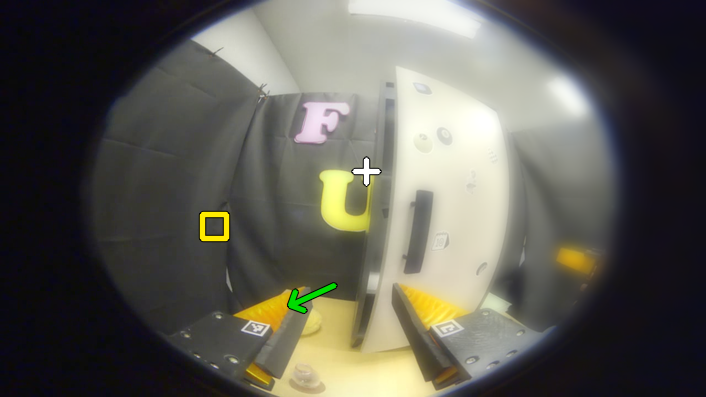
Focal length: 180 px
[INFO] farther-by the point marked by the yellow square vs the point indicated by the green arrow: 0.600 m.
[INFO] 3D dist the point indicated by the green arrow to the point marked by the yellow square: 0.896 m.
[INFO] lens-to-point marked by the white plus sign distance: 0.885 m.
